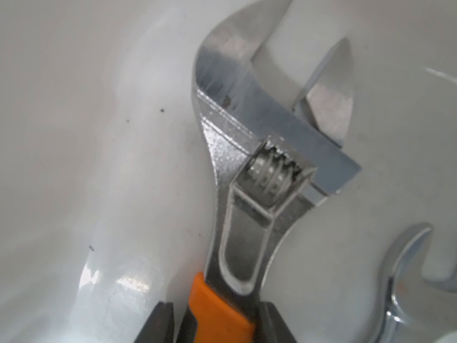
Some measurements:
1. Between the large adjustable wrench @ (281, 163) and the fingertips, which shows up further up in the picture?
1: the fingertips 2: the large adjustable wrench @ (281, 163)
2
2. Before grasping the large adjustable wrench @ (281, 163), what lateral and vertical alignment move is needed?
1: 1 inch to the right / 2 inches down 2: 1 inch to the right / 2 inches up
2
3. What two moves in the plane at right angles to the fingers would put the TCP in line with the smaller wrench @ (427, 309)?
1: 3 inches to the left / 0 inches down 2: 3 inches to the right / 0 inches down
2
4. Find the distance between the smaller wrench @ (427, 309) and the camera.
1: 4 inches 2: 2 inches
1
